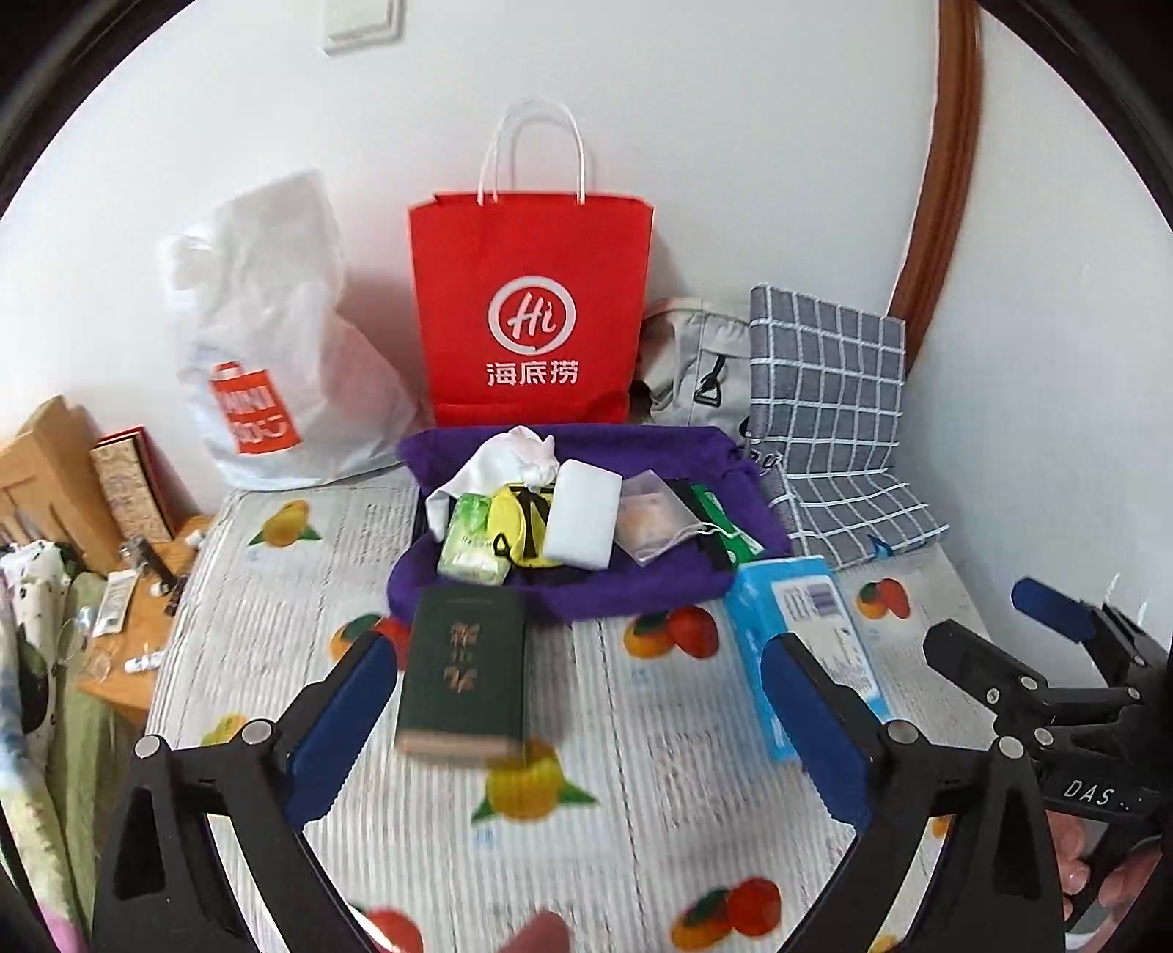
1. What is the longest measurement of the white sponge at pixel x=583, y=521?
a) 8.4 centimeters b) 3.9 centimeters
a
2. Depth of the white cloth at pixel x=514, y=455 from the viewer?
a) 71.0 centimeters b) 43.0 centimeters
b
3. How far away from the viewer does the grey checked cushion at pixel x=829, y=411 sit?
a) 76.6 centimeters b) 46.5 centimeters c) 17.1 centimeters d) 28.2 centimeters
b
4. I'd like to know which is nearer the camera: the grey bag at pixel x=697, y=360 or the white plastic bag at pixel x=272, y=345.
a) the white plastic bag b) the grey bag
a
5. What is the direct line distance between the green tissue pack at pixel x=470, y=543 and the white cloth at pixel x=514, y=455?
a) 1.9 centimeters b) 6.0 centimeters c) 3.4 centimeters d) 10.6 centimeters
d
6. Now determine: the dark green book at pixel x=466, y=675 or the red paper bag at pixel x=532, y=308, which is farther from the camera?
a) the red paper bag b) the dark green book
a
